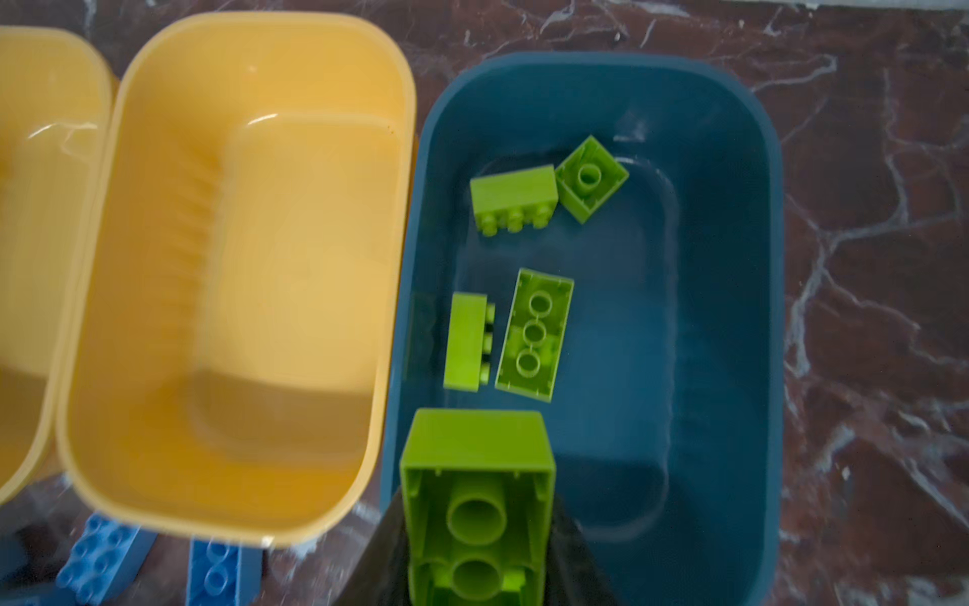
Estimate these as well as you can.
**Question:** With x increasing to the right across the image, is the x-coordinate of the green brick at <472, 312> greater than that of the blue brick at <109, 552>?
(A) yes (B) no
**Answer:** A

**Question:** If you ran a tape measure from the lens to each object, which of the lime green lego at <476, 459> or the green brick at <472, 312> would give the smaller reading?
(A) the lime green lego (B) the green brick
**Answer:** A

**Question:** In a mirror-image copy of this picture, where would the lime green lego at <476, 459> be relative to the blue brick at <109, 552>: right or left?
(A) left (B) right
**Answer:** A

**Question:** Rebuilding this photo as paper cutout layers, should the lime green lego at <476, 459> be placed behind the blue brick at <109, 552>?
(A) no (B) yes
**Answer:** A

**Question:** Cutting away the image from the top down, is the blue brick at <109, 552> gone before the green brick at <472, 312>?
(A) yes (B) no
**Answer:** B

